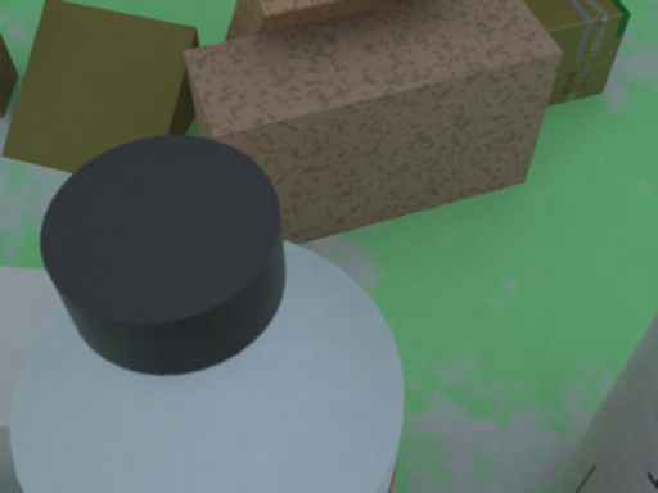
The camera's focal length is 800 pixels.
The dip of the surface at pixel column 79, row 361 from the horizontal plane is 56°.
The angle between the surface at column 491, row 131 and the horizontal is 90°.
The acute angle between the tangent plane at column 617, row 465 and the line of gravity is 0°.
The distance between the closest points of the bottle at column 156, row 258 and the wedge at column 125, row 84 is 0.108 m.
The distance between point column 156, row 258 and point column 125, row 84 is 0.228 m.
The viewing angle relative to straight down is 36°.
